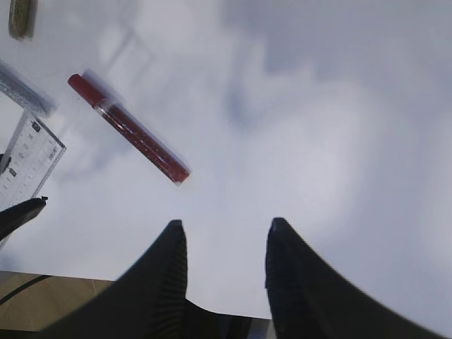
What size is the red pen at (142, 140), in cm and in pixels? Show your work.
True span ≈ 13.0 cm
Edges: (72, 75), (185, 179)
Span in the image = √((185 − 72)² + (179 − 75)²) = 154 px
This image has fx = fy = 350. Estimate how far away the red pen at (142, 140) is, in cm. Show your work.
Depth = focal length × true span / span in the image = 350 × 13.0 / 154 = 29.5 cm
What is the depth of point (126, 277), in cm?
8.1
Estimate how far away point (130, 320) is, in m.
0.065
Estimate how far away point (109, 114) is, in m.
0.294
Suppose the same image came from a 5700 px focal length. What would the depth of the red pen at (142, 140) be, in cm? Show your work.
Depth = focal length × true span / span in the image = 5700 × 13.0 / 154 = 481.2 cm
